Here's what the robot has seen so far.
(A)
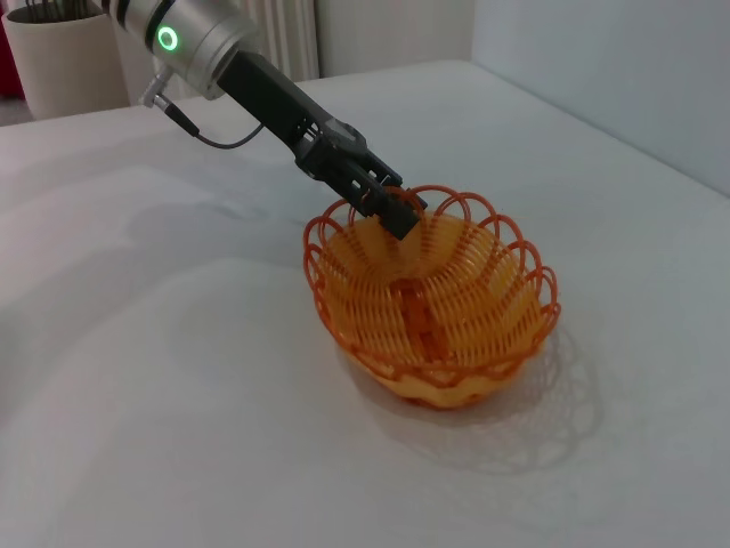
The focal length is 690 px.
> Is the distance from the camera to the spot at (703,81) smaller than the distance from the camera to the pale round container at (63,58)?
yes
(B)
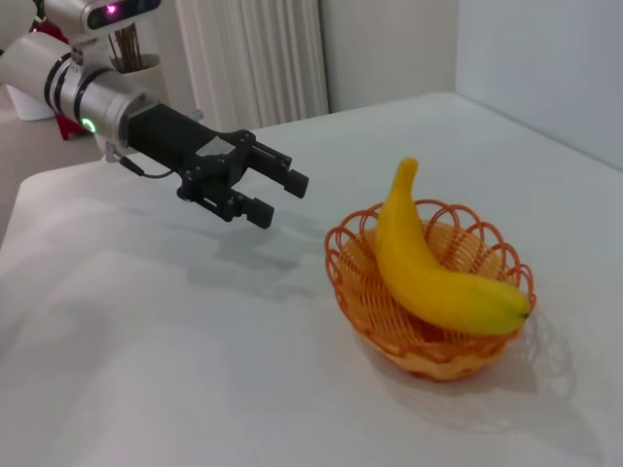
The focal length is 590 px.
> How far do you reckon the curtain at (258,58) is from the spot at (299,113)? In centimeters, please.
25.9 centimeters
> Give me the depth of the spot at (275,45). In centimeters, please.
191.8 centimeters
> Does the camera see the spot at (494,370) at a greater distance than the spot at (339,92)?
no
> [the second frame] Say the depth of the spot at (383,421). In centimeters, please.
33.9 centimeters
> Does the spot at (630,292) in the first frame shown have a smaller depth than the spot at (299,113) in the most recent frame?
yes
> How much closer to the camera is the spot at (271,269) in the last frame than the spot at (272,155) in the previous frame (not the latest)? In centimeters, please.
12.4 centimeters
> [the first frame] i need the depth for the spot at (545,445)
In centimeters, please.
32.2 centimeters
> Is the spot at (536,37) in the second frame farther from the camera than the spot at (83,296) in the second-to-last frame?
yes
